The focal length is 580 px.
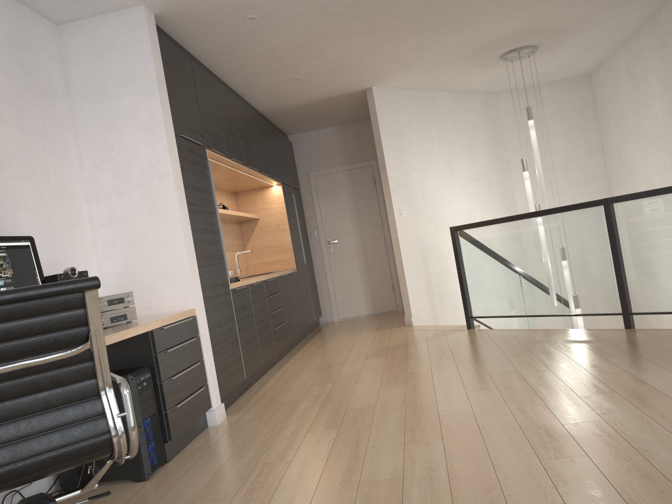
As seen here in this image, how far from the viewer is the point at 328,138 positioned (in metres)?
8.16

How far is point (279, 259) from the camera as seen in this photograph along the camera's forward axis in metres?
7.03

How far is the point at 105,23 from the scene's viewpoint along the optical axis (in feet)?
12.2

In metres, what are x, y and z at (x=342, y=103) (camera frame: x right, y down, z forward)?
(0.08, -1.78, 6.97)

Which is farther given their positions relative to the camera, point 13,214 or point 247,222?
point 247,222

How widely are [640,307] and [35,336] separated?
4.10m

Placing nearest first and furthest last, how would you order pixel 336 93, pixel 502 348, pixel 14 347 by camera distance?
pixel 14 347
pixel 502 348
pixel 336 93

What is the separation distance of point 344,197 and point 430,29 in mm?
3414

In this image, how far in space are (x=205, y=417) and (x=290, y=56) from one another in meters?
3.12

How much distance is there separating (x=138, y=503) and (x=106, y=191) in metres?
2.00

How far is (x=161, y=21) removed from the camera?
3.97 metres

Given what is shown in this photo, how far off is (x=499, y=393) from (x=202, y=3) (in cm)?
306

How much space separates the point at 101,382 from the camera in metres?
1.79

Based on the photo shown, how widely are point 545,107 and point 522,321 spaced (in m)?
3.25

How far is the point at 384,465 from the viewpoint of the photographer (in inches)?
98.8

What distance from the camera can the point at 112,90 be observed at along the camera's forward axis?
3725 mm

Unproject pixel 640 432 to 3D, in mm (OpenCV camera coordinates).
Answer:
(1248, 740, 2382)

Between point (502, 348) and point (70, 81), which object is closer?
point (70, 81)

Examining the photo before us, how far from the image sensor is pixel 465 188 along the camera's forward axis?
726 cm

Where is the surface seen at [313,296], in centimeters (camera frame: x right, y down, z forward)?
(-30, 60, 780)

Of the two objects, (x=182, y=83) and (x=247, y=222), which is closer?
(x=182, y=83)

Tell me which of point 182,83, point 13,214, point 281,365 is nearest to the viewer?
point 13,214

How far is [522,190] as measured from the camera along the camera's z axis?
25.7 ft
